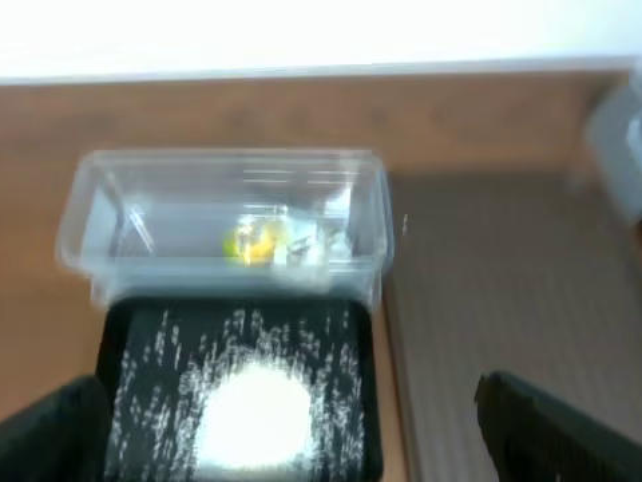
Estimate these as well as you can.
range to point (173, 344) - 455 millimetres
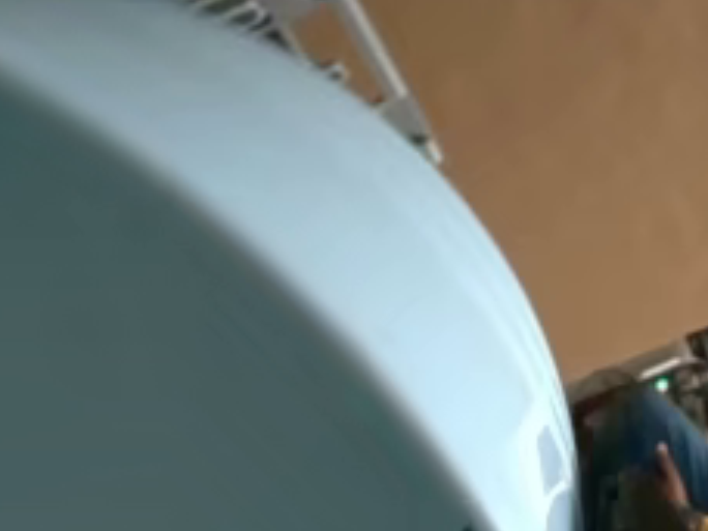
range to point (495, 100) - 651 millimetres
